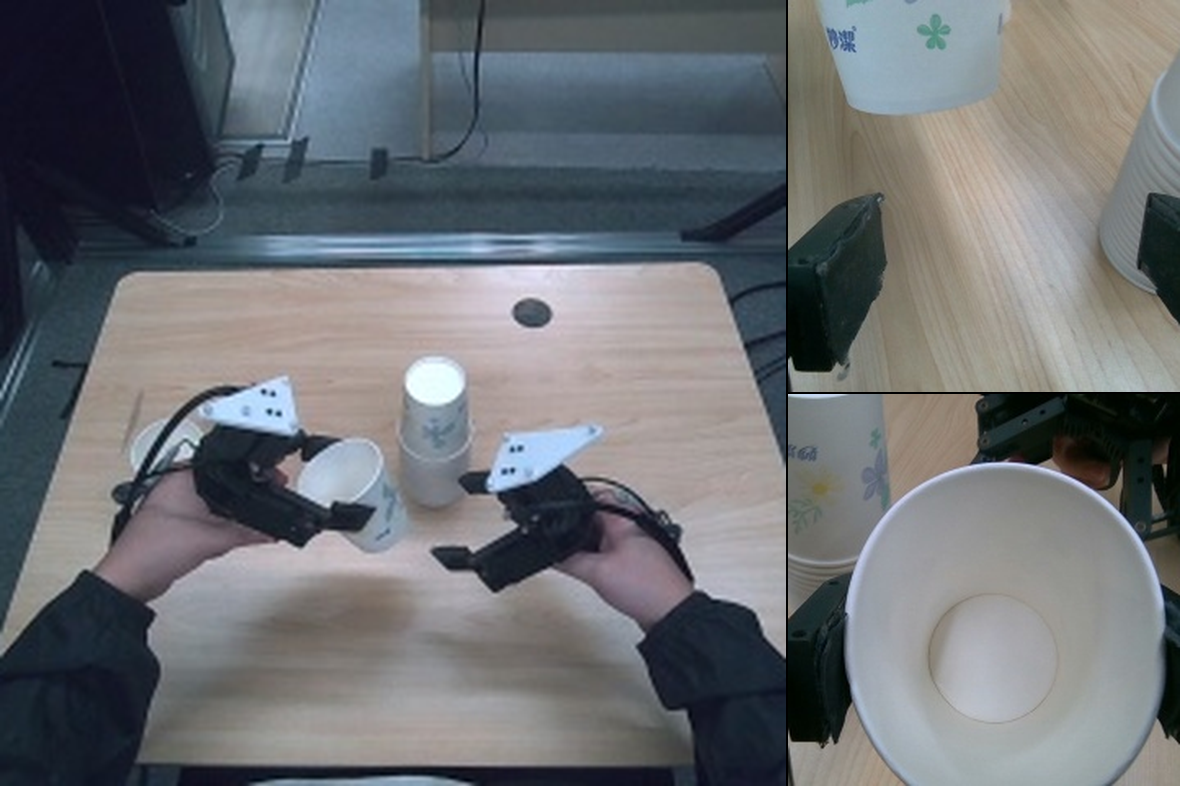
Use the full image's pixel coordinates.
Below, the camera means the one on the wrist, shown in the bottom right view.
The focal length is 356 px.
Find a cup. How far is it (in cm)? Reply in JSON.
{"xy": [997, 640], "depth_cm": 12.9}
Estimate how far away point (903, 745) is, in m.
0.079
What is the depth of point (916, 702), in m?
0.098
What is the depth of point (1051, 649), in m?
0.124
